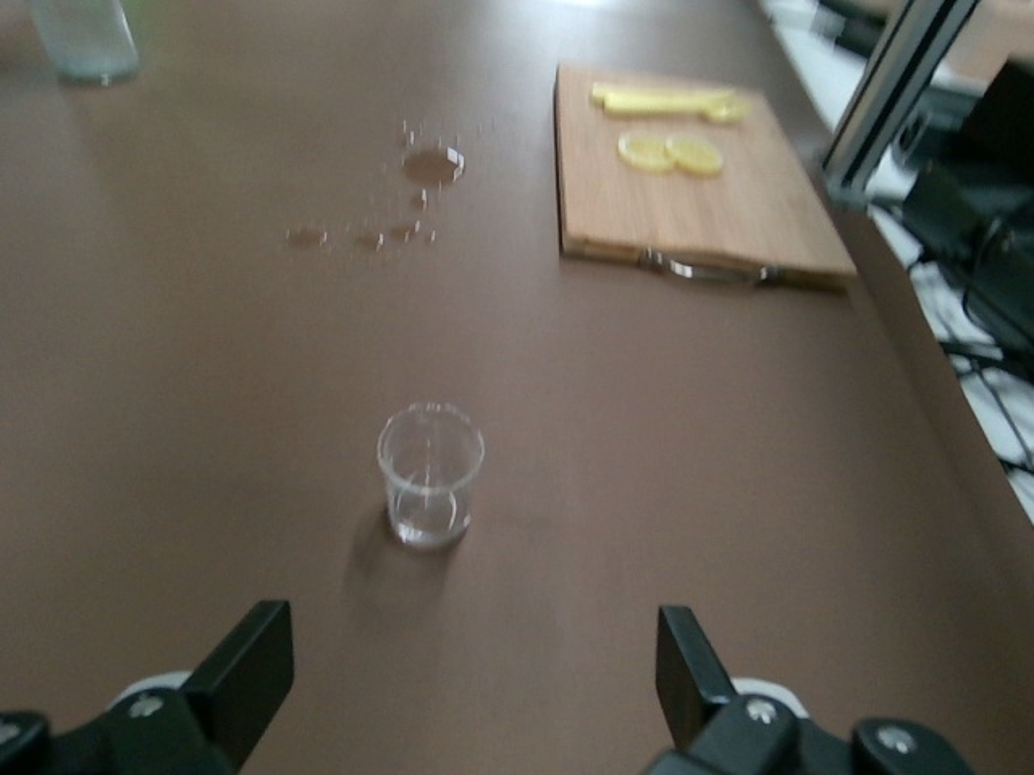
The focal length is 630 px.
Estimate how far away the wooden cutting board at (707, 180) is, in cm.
58.4
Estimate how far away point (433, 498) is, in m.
0.324
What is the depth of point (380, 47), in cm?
70.3
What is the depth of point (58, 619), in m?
0.270
